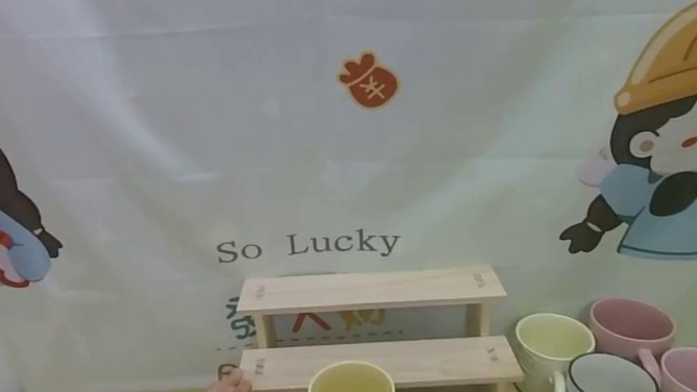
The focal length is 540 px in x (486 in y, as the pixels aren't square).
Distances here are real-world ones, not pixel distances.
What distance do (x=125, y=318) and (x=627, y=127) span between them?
61.5 centimetres

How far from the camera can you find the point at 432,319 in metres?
0.685

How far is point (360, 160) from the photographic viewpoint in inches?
22.83

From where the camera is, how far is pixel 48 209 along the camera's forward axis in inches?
22.45

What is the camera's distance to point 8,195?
22.15 inches

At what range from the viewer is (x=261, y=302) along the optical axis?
1.979ft

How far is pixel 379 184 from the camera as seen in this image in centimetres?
59.6

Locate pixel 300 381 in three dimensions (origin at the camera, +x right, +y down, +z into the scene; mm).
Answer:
(-50, 217, 569)

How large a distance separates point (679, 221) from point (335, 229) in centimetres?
39.0

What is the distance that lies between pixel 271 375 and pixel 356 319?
0.498 ft

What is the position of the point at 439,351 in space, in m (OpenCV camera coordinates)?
(0.100, 0.191, 0.601)

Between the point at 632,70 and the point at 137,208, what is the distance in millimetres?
527

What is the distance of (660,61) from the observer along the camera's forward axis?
518mm

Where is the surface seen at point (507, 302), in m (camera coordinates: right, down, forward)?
(0.197, 0.148, 0.679)

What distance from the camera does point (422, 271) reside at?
642 mm

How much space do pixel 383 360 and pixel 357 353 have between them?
1.48 inches

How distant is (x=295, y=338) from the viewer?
2.283 ft

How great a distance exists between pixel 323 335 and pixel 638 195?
0.413 meters
